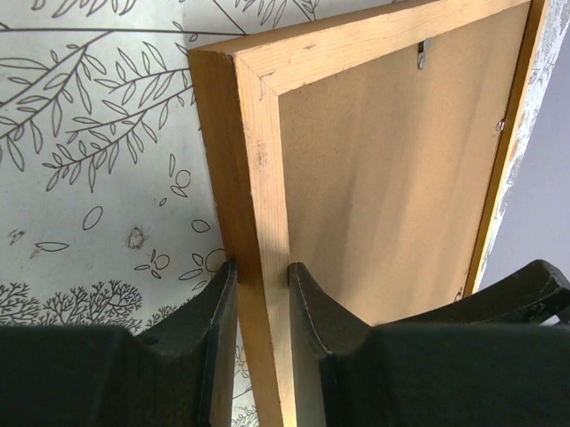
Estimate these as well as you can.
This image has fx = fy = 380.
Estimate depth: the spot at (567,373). 0.032 meters
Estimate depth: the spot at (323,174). 0.166 meters
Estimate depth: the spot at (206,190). 0.130 meters
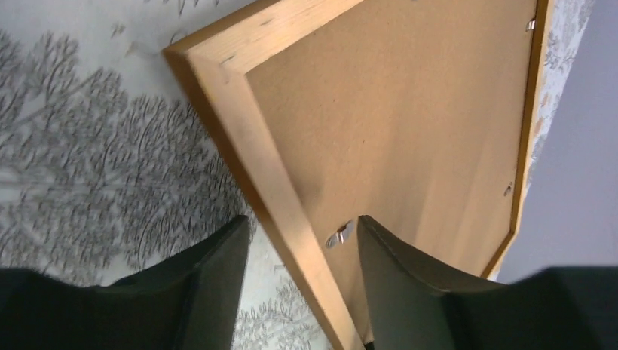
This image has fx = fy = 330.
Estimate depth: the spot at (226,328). 0.107 meters
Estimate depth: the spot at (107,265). 0.116 meters
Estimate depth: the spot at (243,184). 0.135 meters
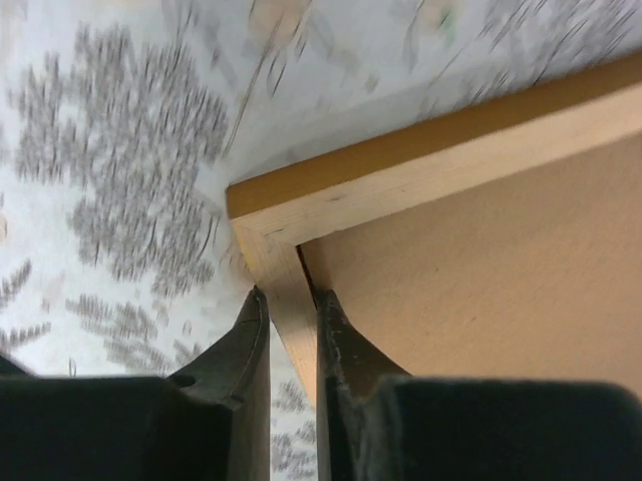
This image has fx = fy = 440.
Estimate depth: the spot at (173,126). 0.119 meters
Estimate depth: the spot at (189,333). 0.164 meters
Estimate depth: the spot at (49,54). 0.103 meters
